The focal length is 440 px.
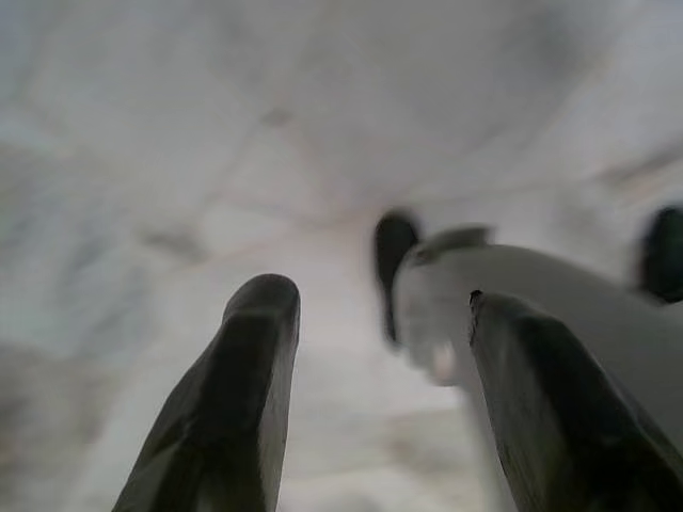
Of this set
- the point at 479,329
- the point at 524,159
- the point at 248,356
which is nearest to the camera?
the point at 248,356

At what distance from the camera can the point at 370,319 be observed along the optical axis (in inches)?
24.66

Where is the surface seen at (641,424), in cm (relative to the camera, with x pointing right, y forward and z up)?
(4.4, 6.4, -2.5)

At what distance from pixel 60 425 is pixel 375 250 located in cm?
70.1

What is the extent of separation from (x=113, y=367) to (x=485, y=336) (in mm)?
844

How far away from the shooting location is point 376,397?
64.9cm

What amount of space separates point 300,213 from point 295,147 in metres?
0.090

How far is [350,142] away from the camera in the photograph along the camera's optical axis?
0.585 meters

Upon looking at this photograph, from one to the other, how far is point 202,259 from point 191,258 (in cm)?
1.9

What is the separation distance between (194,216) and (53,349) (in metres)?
0.430

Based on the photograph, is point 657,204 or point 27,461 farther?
point 27,461

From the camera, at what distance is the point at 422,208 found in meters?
0.597

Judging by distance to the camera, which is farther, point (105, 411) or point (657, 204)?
point (105, 411)

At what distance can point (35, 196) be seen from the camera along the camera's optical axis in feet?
2.497

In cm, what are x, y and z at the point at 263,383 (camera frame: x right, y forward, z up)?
(-1.2, 6.2, -1.8)

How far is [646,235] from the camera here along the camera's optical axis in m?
0.586

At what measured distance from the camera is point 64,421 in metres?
0.817

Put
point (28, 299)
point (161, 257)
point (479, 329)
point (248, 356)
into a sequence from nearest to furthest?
1. point (248, 356)
2. point (479, 329)
3. point (161, 257)
4. point (28, 299)

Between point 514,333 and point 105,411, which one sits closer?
point 514,333

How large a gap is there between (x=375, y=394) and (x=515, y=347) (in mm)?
604

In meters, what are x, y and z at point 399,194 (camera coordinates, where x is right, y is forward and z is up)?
(0.076, 0.596, 0.083)

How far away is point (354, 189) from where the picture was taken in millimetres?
597

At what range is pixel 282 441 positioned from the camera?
79 millimetres
